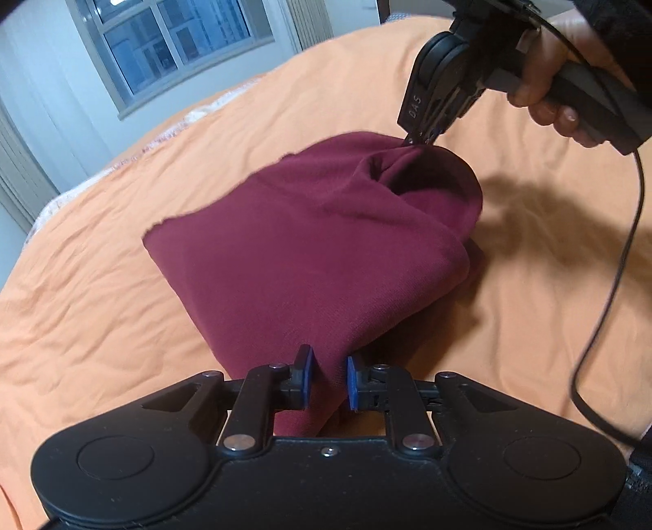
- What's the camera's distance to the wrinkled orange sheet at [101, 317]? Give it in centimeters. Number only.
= 30.0
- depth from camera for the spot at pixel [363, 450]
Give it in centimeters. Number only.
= 6.0
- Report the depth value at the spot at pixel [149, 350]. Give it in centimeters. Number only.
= 25.8
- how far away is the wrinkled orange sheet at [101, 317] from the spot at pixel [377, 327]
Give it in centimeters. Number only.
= 34.0
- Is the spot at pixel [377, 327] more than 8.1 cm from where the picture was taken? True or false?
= True
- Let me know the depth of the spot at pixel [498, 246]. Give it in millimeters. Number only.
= 236
